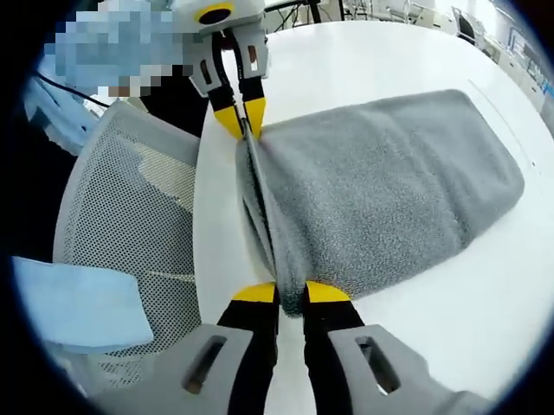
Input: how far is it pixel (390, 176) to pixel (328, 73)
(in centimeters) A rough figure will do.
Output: Around 22 cm, point to point.
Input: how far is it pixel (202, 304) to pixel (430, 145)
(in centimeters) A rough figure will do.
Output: Around 29 cm, point to point.
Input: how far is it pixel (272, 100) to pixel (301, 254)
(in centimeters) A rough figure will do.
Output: Around 23 cm, point to point.
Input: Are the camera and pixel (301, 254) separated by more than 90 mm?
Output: yep
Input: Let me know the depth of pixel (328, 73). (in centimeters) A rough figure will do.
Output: Its depth is about 24 cm.
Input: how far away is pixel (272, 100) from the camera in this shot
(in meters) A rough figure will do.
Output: Somewhere near 0.24 m.
